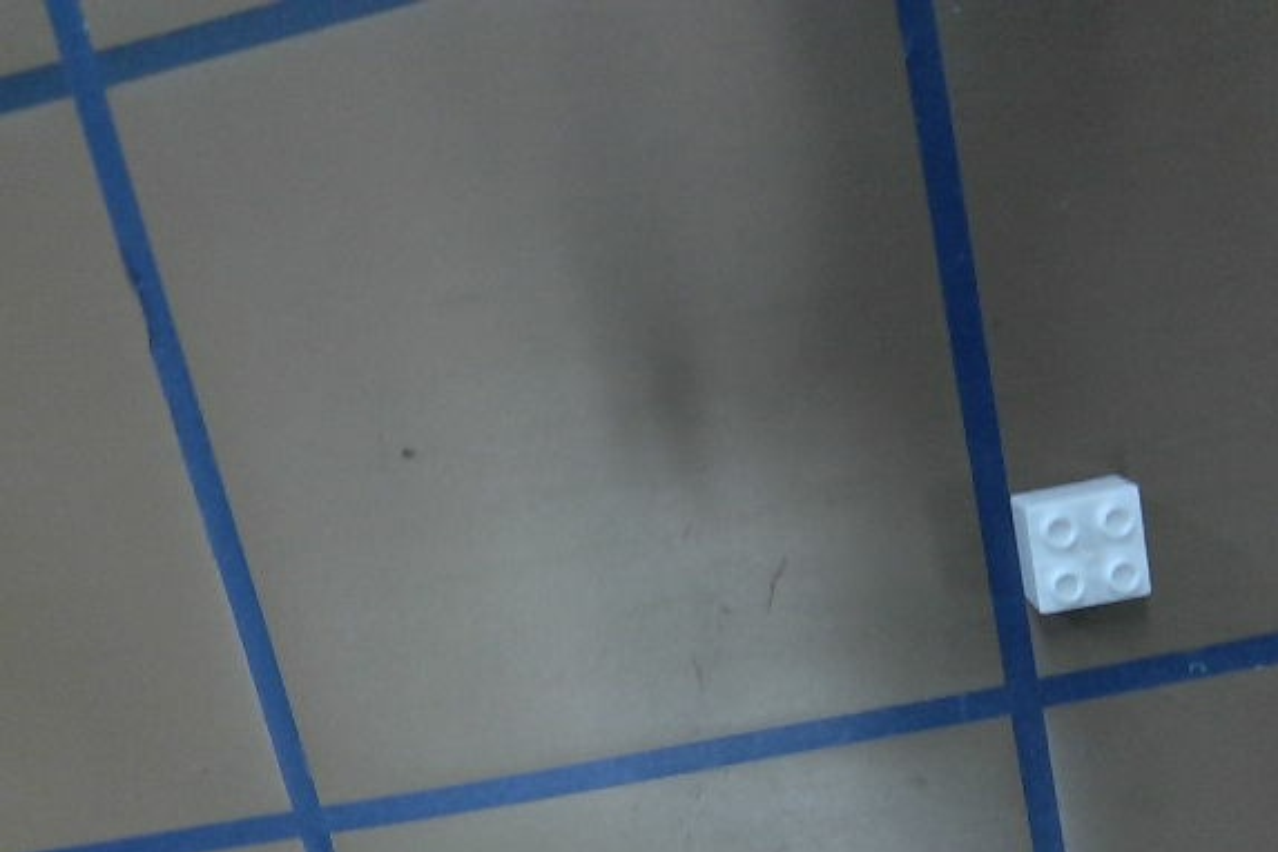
Operator: Could a parallel gripper set to 20 millimetres close around the block at [1078, 529]?
Robot: No
Operator: Find the distance between the block at [1078, 529] and the camera. Answer in mm. Number only.
Robot: 296
